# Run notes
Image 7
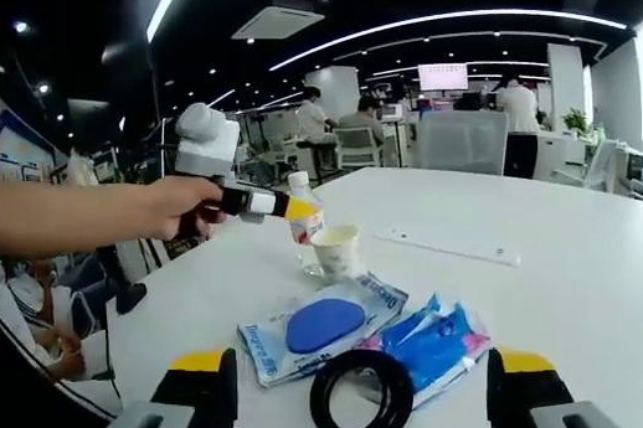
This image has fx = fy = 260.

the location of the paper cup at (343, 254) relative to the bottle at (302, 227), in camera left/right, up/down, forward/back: 6.9 cm right, 4.3 cm down and 2.8 cm back
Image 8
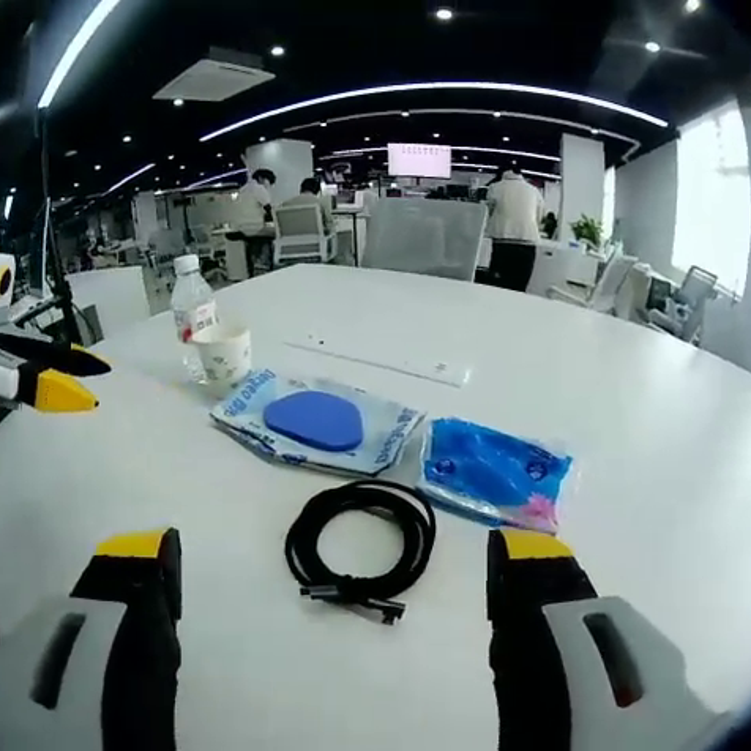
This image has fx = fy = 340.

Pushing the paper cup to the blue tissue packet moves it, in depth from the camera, closer
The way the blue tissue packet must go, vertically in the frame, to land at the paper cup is up.
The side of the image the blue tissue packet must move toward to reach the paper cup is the left.
